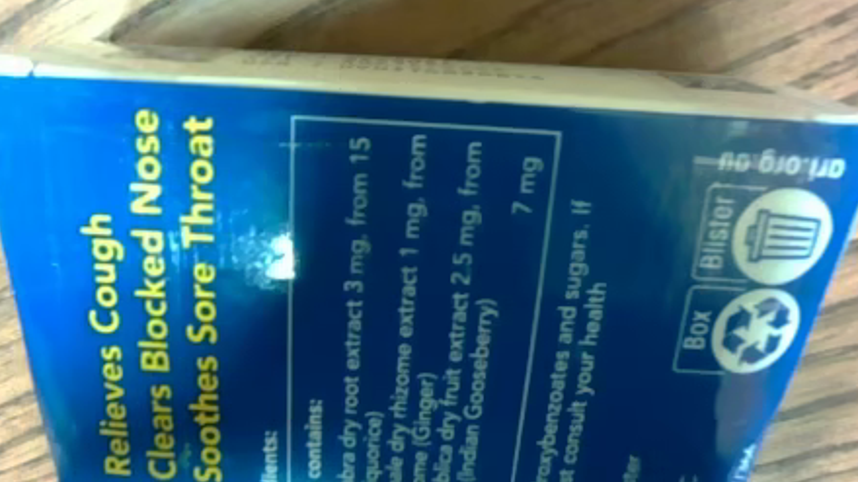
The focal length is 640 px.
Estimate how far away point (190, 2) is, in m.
0.080
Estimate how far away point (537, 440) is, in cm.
6.3
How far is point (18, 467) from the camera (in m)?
0.110
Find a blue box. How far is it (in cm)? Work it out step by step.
Position in the image: (420, 287)
Edge pixels: (24, 333), (806, 333)
Apparent size = 806 - 24 = 782 px
Physical size ≈ 7.4 cm
Depth = focal length * physical size / apparent size = 640 * 7.4 / 782 = 6.1 cm
